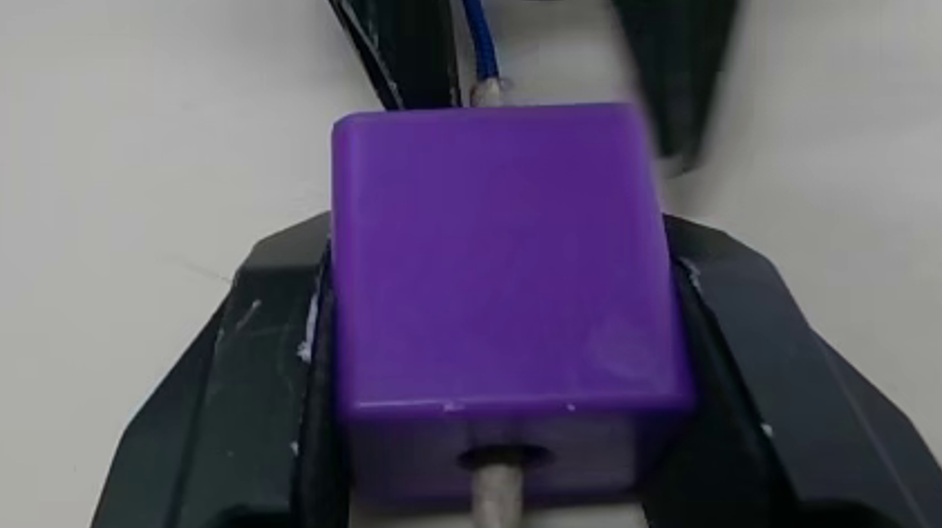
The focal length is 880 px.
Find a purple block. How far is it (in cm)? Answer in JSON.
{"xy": [509, 314], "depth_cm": 7.2}
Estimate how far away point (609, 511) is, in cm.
8.7
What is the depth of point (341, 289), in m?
0.07
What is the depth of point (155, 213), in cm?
11.1
